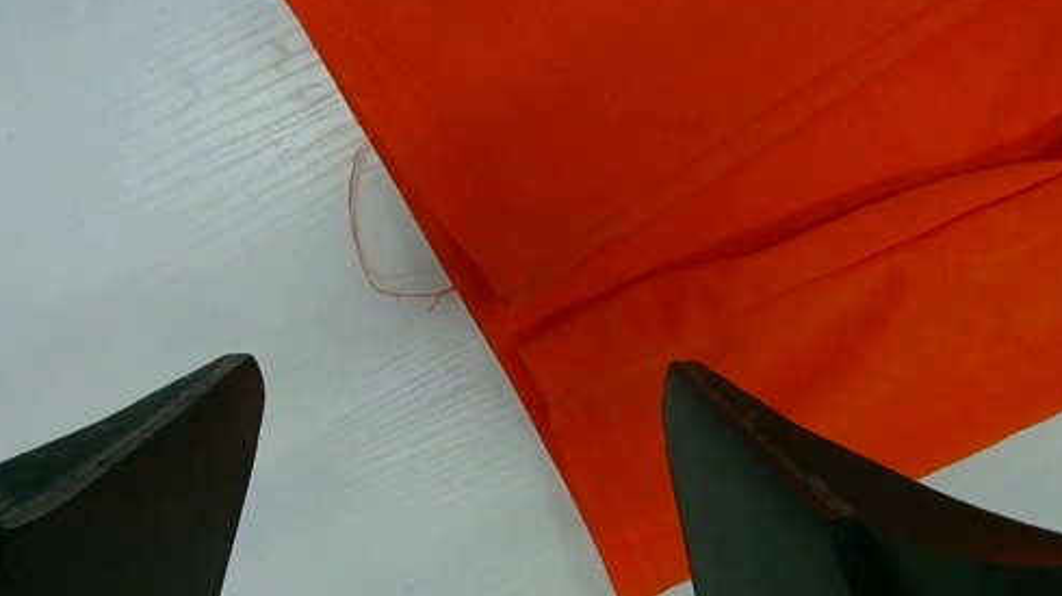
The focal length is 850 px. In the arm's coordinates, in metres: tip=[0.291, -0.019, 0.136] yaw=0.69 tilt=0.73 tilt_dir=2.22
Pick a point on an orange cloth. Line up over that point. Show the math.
Orange cloth: at (763, 61)
Going straight down, the gripper lands at: (464, 277)
Error right in the image ≈ 0.090 m
Error up in the image ≈ 0.066 m
Image right, in the arm's axes = (cos(yaw), sin(yaw)) = (cos(0.69), sin(0.69)) = (0.771, 0.637)
Image up, in the arm's axes = (-sin(yaw), cos(yaw)) = (-0.637, 0.771)
Move = error right × image right + error up × image up = 0.090 × (0.771, 0.637) + 0.066 × (-0.637, 0.771) = (0.027, 0.108) m
Goal = tip + move = (0.291, -0.019) + (0.027, 0.108) = (0.318, 0.089) m
Length of the move = √(0.027² + 0.108²) = 0.111 m
Lined up before moving (within 0.02 m)? 0.111 ≥ 0.02, so no
